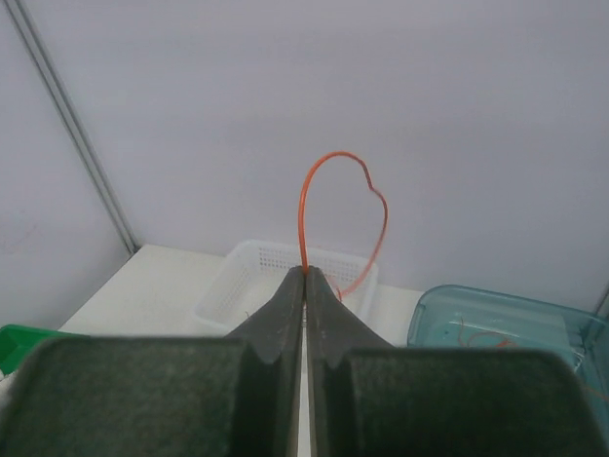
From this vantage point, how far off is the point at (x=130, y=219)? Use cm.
110

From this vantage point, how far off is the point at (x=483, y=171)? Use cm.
67

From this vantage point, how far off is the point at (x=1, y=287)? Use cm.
83

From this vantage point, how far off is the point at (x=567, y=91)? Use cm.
56

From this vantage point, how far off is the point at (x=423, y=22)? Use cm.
57

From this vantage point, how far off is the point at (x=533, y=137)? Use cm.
61

